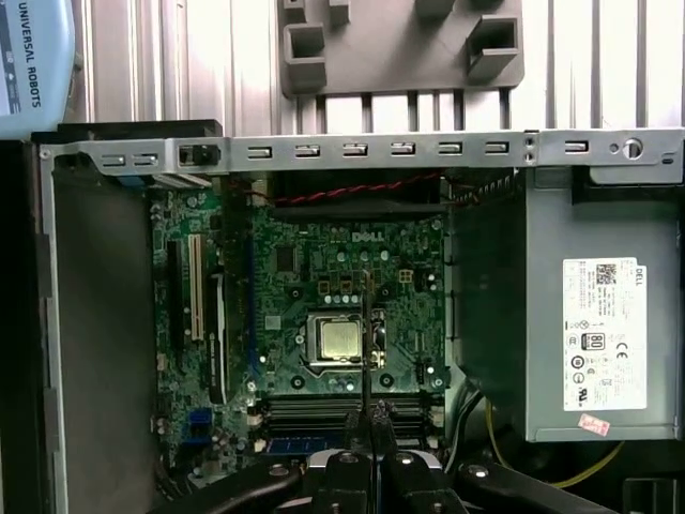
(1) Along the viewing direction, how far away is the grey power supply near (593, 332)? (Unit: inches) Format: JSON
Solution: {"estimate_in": 8.4}
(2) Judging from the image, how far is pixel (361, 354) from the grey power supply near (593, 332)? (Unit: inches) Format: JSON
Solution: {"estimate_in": 7.0}
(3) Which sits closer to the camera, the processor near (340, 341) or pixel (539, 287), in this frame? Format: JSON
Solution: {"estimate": "pixel (539, 287)"}
